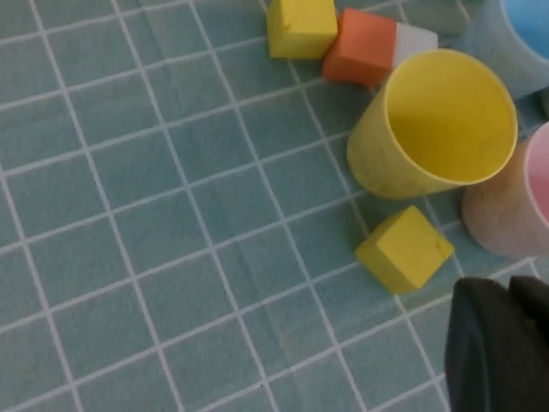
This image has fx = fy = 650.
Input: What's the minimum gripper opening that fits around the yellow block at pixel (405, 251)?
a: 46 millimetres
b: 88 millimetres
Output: a
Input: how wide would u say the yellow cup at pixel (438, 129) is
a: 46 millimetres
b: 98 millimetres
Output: b
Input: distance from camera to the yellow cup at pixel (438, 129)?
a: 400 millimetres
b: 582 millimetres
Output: a
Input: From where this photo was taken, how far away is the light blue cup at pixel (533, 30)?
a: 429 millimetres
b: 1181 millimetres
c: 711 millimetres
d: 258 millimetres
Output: a
